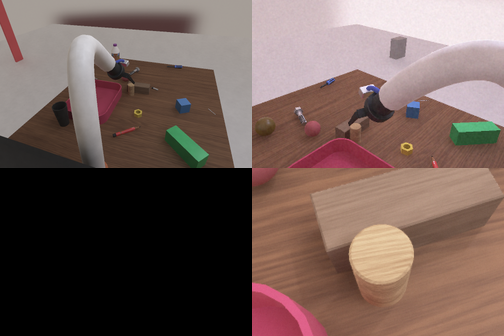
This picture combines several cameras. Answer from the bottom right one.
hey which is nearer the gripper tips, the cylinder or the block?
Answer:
the cylinder
